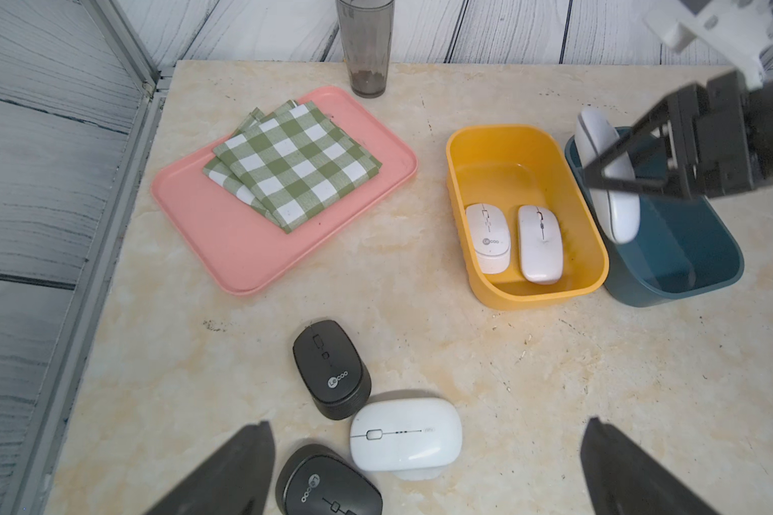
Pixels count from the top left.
Tap the glossy white mouse at (539,233) on its right side, camera view. Does the glossy white mouse at (539,233) end up closer or farther, relative to the black mouse at (324,494)? -> closer
If you traced a finger across the picture starting from its right side, would it hit the black mouse at (324,494) after the glossy white mouse at (539,233)? -> yes
If the photo were flipped upside down, which of the glossy white mouse at (539,233) or the black mouse at (324,494) would end up nearer the top edge? -> the black mouse
